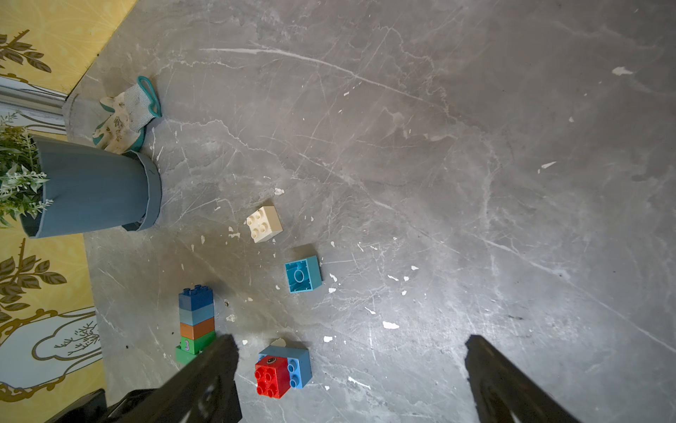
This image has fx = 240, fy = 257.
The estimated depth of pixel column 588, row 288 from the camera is 17.6 cm.
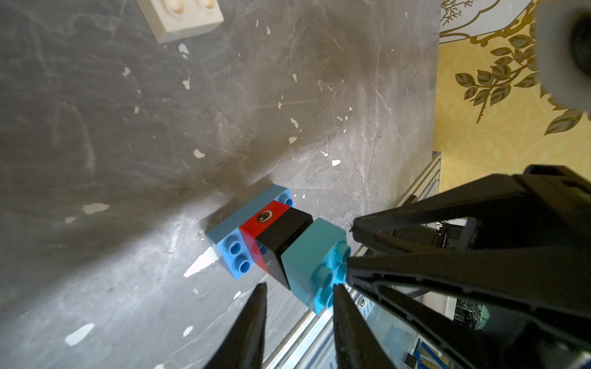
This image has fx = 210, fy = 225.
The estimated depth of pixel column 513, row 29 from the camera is 40.7 cm.
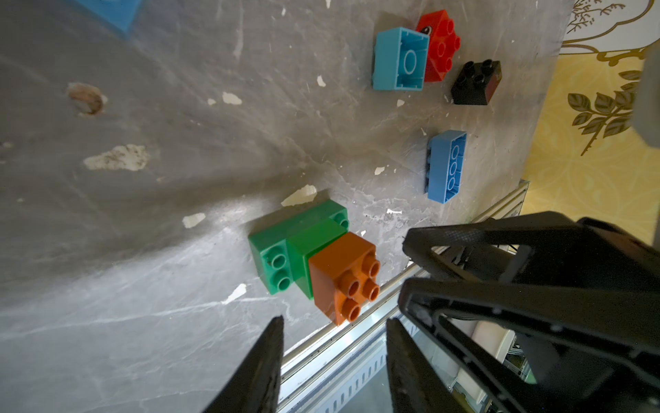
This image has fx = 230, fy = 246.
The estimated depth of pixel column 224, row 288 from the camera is 13.8 cm.
